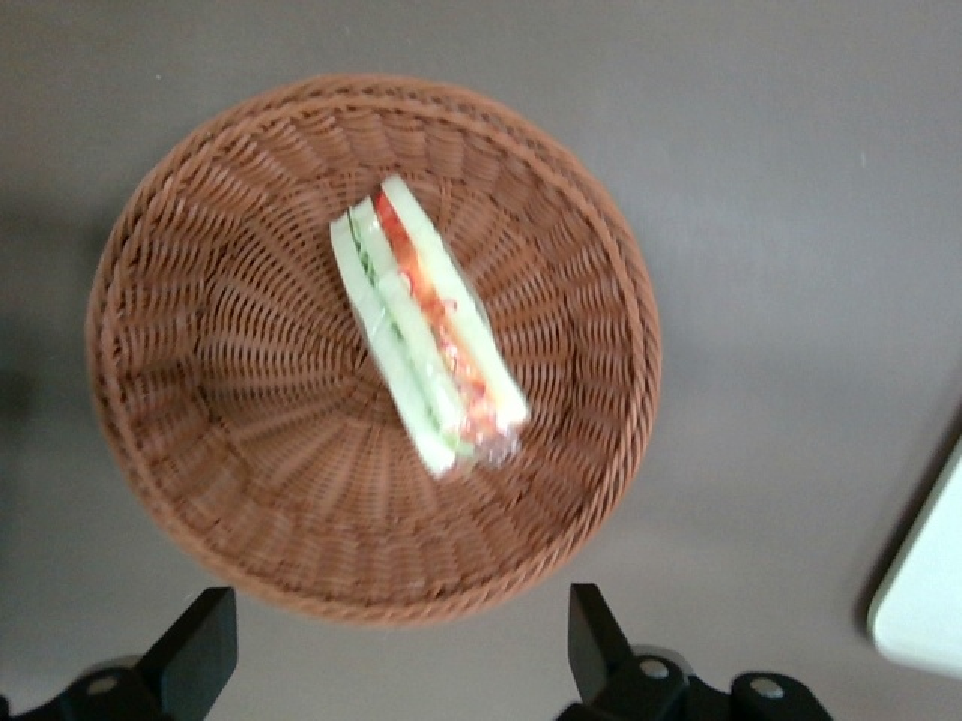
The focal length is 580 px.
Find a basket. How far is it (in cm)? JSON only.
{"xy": [256, 431], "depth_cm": 34.4}
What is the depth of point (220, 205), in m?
0.30
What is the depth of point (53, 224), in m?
0.32
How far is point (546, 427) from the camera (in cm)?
35.3
